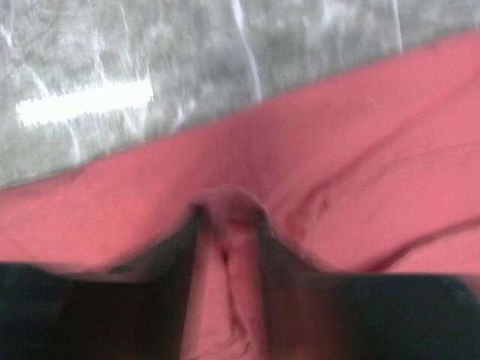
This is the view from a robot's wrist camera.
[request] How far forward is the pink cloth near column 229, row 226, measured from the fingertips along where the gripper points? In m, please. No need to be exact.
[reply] 0.03 m
